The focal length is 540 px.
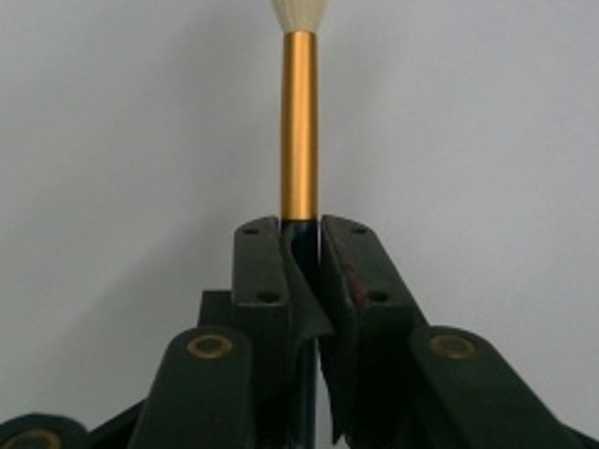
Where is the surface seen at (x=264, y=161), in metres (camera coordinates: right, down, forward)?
(-0.009, -0.015, 0.130)

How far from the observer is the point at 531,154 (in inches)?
5.45

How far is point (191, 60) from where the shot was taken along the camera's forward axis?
131mm

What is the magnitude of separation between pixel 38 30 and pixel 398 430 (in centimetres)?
12.2

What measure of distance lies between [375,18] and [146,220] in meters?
0.08

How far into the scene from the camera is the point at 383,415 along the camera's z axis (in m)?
0.08

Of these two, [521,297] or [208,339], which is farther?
[521,297]

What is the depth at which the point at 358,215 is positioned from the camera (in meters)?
0.13

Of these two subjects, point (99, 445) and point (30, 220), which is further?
point (30, 220)

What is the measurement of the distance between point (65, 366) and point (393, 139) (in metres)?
0.10

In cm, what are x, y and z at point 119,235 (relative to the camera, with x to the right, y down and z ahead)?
(-4.3, 0.3, 12.4)

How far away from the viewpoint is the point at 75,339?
0.12 m

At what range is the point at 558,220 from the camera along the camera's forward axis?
0.451 ft

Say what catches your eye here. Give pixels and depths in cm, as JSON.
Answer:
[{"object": "brush", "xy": [299, 127], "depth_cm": 9.1}]

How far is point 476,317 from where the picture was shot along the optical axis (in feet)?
0.43

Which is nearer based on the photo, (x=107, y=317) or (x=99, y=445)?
(x=99, y=445)

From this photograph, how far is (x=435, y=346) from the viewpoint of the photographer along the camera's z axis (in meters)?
0.07

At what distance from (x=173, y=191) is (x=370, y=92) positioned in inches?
2.14
